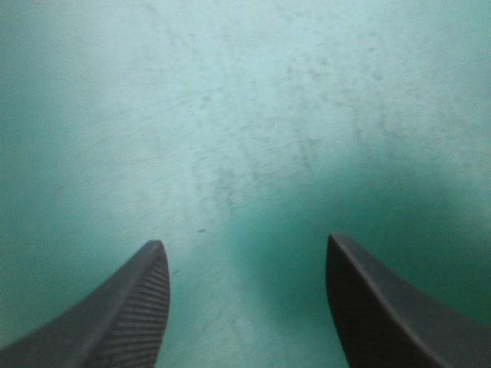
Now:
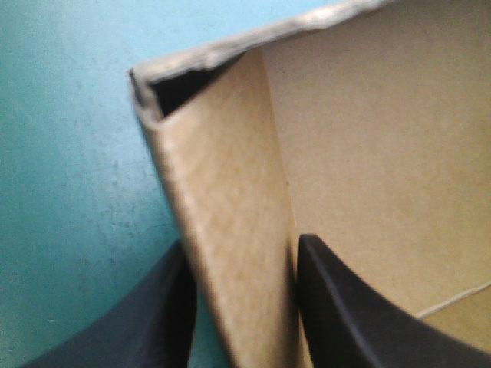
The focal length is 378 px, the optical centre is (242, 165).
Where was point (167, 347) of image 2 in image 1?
on the gripper
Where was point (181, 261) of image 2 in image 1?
on the gripper
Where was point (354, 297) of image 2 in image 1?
on the gripper
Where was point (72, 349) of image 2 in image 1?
on the gripper
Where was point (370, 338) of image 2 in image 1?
on the gripper
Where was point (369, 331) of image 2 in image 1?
on the gripper
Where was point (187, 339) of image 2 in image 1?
on the gripper
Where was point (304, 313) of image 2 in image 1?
on the gripper
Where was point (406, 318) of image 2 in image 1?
on the gripper
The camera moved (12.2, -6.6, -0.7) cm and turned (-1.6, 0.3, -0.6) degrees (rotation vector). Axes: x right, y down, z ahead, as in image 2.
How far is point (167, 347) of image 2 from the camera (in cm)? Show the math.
In image 1: it moves with the camera, so can't triangulate
Estimated depth ≈ 8.0 cm
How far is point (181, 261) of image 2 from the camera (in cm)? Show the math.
In image 1: it moves with the camera, so can't triangulate
Estimated depth ≈ 10.0 cm
